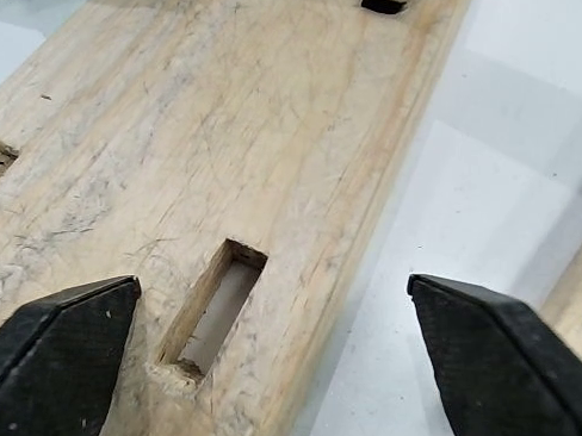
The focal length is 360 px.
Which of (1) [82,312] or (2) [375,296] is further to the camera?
(2) [375,296]

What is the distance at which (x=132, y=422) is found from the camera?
77 mm

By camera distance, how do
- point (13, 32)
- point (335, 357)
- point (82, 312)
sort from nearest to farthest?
1. point (82, 312)
2. point (335, 357)
3. point (13, 32)

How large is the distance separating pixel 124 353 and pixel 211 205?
0.047 m

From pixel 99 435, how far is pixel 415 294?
0.270ft

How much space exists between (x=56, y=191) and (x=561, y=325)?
0.486 feet

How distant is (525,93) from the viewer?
15.2cm

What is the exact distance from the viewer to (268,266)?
9.7cm

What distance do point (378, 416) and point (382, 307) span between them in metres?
0.032

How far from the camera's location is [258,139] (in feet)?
0.390

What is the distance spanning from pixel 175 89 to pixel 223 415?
0.358 feet

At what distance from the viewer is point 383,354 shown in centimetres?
10.7

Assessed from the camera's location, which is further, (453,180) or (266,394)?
(453,180)

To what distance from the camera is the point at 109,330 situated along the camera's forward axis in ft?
0.253

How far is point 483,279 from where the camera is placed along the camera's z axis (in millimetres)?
117

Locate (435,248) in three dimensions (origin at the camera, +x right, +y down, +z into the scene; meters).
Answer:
(0.049, 0.010, 0.123)

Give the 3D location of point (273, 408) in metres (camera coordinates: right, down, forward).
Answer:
(-0.004, 0.044, 0.080)

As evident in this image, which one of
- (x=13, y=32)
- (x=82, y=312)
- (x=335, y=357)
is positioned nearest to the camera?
(x=82, y=312)

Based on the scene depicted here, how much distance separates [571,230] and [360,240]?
76 mm

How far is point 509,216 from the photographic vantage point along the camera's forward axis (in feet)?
0.416

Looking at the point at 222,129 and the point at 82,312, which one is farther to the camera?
the point at 222,129

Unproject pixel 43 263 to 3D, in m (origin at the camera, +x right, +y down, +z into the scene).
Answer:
(-0.070, 0.013, 0.100)

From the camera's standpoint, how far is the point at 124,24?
0.155 meters
